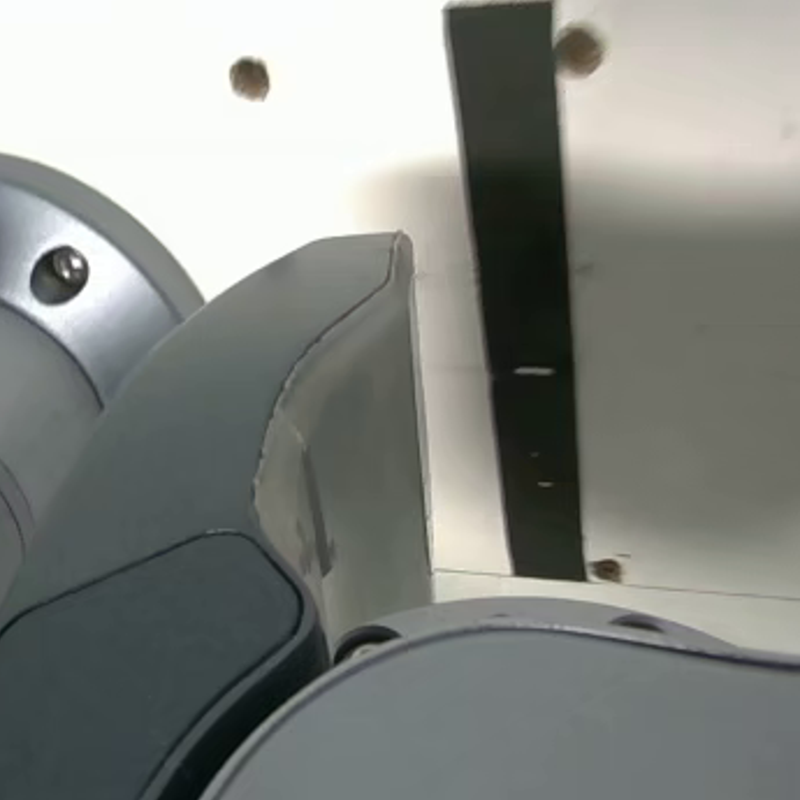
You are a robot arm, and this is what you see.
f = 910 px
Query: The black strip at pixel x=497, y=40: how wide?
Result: 1.9 cm
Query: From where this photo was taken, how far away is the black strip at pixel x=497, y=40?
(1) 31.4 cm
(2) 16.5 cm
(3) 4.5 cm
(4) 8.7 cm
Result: 2
